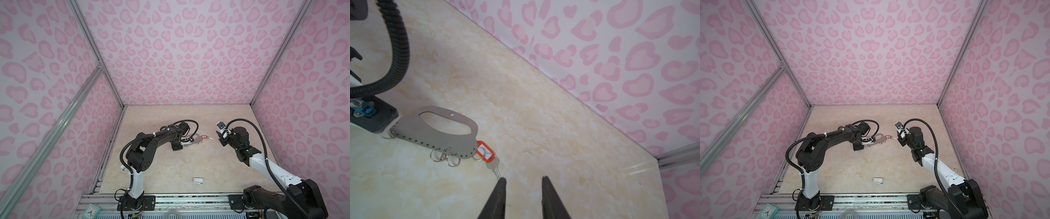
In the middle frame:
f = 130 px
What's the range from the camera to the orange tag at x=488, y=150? 0.261m
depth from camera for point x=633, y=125 0.454m
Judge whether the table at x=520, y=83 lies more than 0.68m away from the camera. No
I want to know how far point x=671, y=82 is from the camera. 0.348m
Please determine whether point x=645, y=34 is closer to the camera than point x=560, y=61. Yes
